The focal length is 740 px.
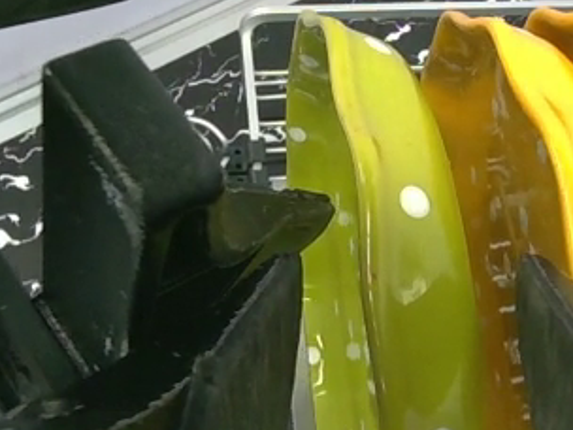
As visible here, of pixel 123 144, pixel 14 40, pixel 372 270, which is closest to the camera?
pixel 123 144

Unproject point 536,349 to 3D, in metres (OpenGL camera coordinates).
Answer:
(0.043, -0.024, -0.125)

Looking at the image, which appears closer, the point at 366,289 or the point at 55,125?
the point at 55,125

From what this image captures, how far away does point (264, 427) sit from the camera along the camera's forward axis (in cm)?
12.2

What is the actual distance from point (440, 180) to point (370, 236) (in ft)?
0.07

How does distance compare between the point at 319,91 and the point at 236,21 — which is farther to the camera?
the point at 236,21

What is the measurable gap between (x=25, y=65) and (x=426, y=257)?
575 mm

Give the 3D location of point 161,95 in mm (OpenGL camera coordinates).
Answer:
(-13, 13, -83)

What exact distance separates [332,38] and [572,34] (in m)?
0.08

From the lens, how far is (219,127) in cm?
59.7

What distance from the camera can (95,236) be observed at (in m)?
0.09

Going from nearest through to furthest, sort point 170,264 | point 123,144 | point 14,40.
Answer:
point 123,144 → point 170,264 → point 14,40

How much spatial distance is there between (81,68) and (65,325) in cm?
4.9

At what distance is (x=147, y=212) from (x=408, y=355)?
3.18 inches

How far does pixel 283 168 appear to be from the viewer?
58.4 centimetres

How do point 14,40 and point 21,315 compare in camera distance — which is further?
point 14,40

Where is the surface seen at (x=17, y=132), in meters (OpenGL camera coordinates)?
(-0.199, 0.063, -0.594)

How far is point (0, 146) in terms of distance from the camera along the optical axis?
58.6cm

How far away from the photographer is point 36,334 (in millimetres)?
119

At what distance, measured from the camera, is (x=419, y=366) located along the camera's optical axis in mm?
143

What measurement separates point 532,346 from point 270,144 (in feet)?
1.54

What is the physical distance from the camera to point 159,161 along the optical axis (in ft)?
0.26

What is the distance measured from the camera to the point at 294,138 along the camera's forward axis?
29.3cm
